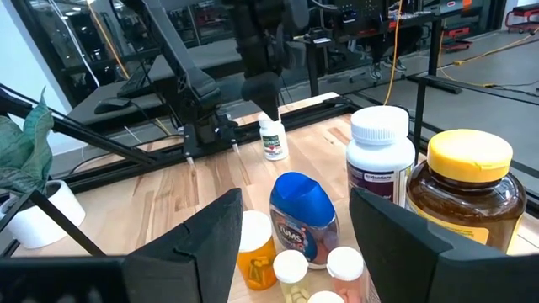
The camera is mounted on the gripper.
Question: With the white bottle at (381, 151) as the goal, is the required motion of the yellow cap at (468, 154) to the left or to the right in the image?
A: left
B: right
Answer: A

Question: To reach the blue-capped bottle at (301, 209), which way would the yellow cap at (468, 154) need to slide across the image, right or left?
A: right
B: left
Answer: B

Question: The blue-capped bottle at (301, 209) remains still. In the picture, must the yellow cap at (468, 154) travel down or up to get to it?
A: up
B: down
Answer: B

